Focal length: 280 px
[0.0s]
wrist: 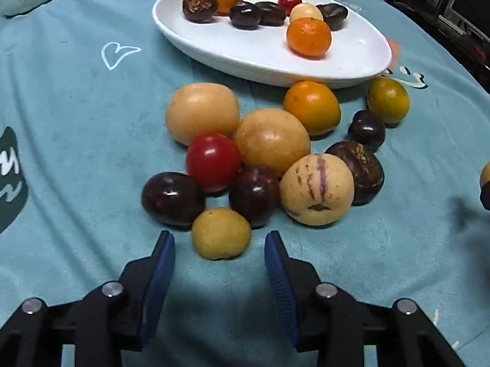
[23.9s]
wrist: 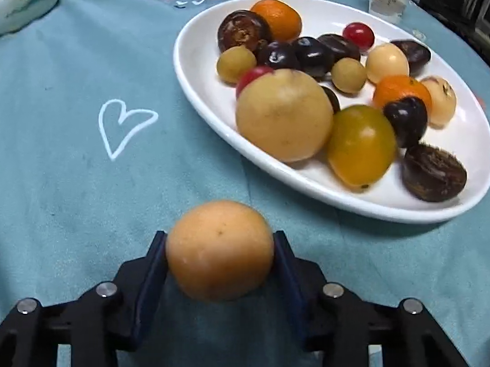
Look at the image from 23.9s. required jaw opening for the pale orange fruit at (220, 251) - 0.04 m.
